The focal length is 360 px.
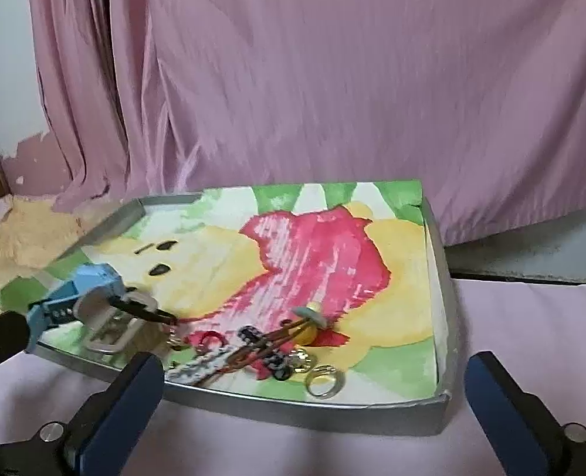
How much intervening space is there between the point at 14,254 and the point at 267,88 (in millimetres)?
1238

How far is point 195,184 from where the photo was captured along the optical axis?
92.8 centimetres

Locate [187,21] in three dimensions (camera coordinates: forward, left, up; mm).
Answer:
(878, 311, 626)

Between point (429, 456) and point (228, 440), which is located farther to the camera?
point (228, 440)

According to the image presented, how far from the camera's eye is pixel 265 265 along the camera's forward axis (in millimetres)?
322

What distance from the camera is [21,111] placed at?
1550mm

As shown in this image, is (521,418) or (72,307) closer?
(521,418)

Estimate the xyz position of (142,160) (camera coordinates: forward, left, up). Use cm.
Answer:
(110.1, 49.9, 25.7)

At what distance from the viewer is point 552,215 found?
847 millimetres

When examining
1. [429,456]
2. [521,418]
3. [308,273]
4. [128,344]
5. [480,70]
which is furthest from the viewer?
[480,70]

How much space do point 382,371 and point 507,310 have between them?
0.376ft

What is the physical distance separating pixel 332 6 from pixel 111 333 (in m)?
0.928

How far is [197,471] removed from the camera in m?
0.156

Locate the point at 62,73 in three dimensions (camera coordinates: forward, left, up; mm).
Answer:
(1326, 1101, 788)

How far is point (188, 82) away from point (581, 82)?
109.2 cm

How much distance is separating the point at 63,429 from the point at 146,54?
114.3cm

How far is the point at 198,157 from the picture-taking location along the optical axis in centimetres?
96.3

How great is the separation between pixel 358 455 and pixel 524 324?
0.503ft

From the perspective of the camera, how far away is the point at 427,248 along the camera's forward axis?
0.298 m

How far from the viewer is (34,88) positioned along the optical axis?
142.3 cm

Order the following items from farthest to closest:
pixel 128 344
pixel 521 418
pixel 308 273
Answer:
pixel 308 273, pixel 128 344, pixel 521 418

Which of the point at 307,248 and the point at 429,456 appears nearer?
the point at 429,456

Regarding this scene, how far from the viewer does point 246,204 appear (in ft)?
1.280
